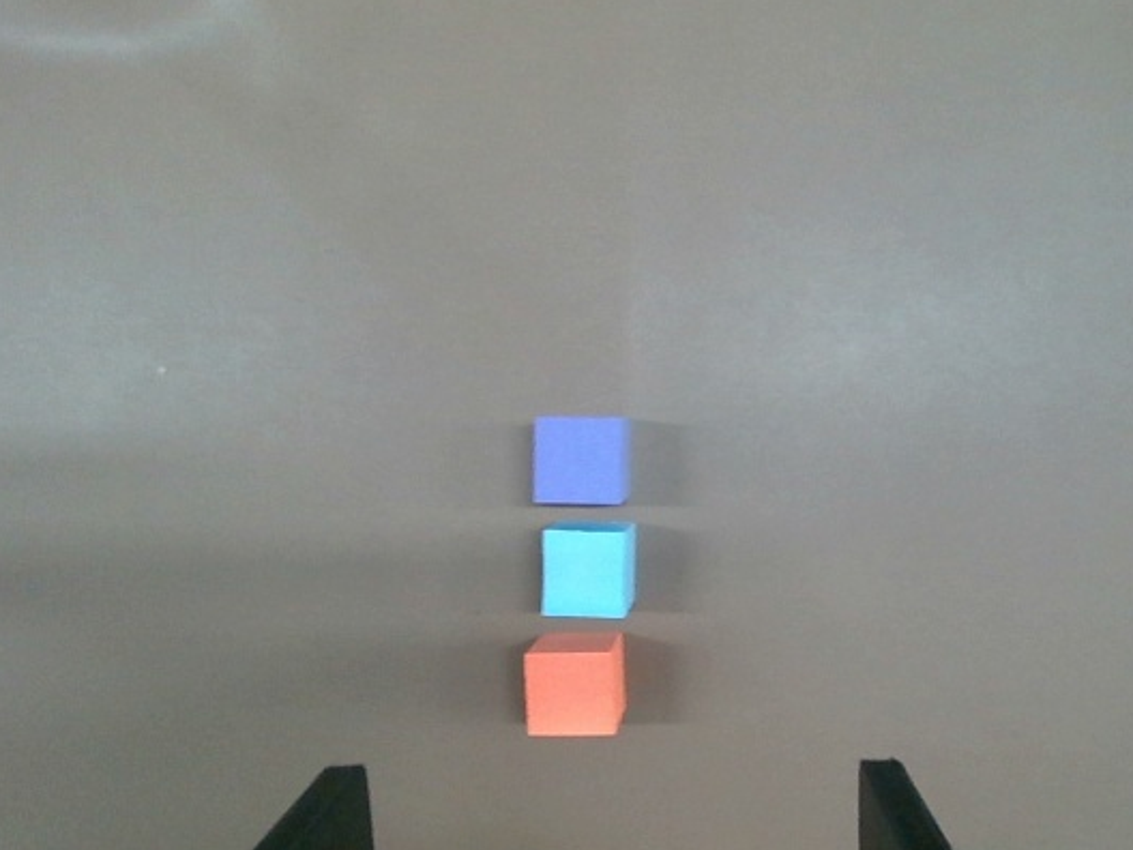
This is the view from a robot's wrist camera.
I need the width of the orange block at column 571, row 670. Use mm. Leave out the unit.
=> 70
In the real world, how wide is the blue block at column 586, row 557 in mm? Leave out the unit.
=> 64
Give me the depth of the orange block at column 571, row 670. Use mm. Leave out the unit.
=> 589
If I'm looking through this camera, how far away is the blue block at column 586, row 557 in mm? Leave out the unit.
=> 585
